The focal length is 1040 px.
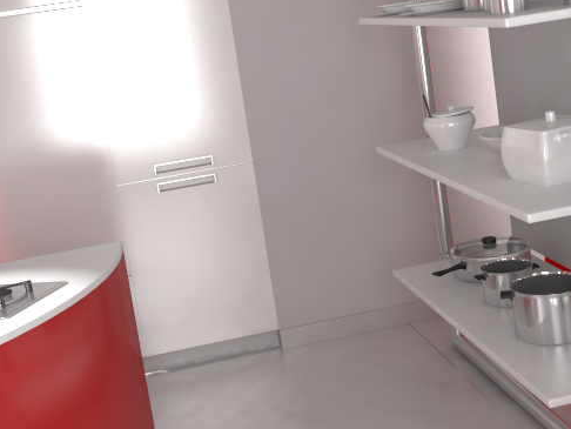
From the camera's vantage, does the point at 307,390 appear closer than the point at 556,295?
No

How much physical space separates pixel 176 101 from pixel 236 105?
0.26 m

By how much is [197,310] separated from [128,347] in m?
1.55

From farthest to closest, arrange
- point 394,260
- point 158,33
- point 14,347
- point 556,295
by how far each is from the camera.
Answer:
1. point 394,260
2. point 158,33
3. point 556,295
4. point 14,347

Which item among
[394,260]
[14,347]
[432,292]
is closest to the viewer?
[14,347]

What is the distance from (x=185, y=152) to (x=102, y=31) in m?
0.62

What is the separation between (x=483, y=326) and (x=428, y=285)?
0.55 metres

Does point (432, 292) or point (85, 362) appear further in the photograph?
point (432, 292)

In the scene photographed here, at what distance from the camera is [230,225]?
460cm

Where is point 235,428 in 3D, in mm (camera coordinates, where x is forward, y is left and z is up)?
(3971, 185, -798)

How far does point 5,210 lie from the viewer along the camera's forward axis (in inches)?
174

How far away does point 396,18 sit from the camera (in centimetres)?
350

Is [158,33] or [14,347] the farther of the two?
[158,33]

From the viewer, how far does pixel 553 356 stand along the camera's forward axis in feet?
10.1

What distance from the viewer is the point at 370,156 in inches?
184

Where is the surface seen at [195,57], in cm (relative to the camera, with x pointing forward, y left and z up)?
(444, 38, 67)

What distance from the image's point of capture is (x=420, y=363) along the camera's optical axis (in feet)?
14.1

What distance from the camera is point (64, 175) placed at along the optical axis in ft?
14.5

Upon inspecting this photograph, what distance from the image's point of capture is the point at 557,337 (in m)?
3.15

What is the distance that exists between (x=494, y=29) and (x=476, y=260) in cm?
99

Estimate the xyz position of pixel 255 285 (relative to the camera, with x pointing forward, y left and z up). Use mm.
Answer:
(4676, 132, -312)

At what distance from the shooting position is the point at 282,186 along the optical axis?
15.1 feet

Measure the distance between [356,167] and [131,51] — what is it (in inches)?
44.0
